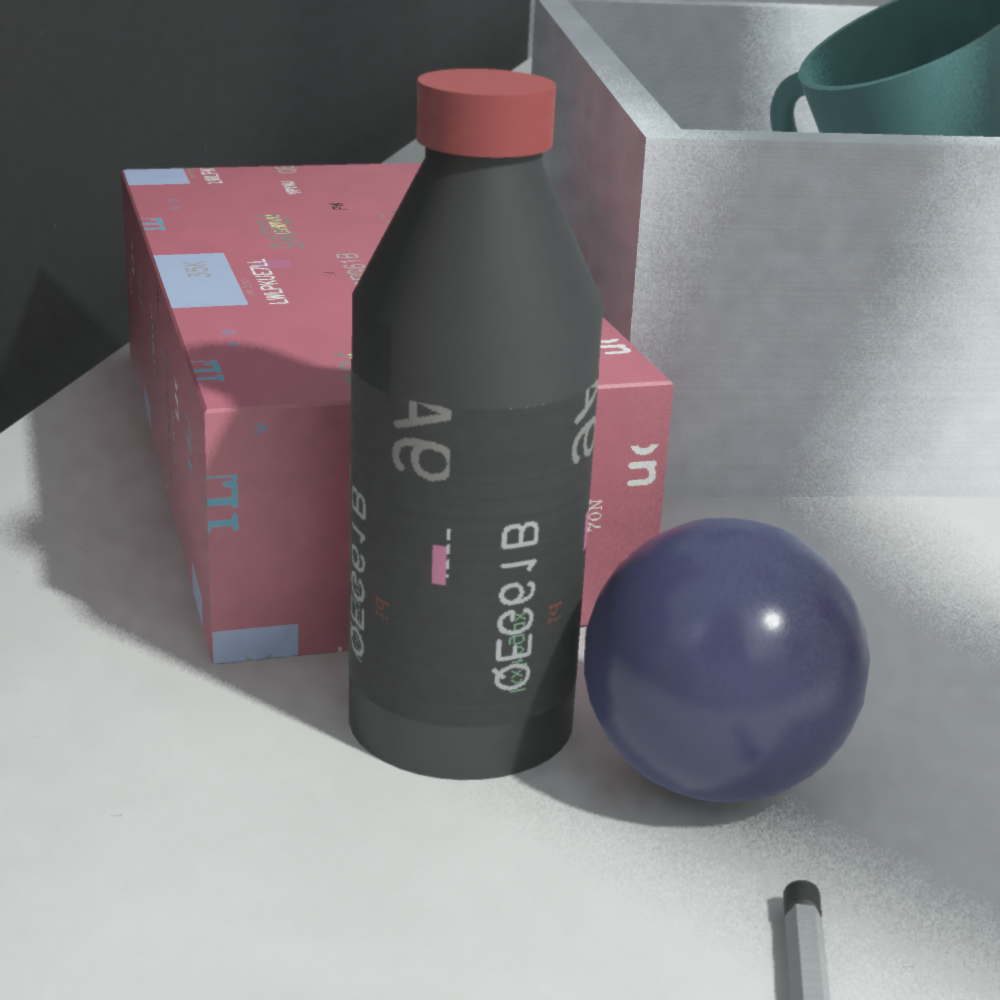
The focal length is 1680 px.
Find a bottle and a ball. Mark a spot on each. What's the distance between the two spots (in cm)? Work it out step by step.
Bottle: at (471, 445), depth ≈ 36.8 cm
Ball: at (726, 660), depth ≈ 36.4 cm
Difference across the image ≈ 7.2 cm
Depth difference = 36.8 - 36.4 = 0.4 cm
Distance = sqrt(difference across the image^2 + depth difference^2) = sqrt(7.2^2 + 0.4^2) = 7.2 cm
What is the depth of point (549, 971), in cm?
34.3
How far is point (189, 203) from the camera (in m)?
0.596
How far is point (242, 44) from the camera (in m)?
0.880
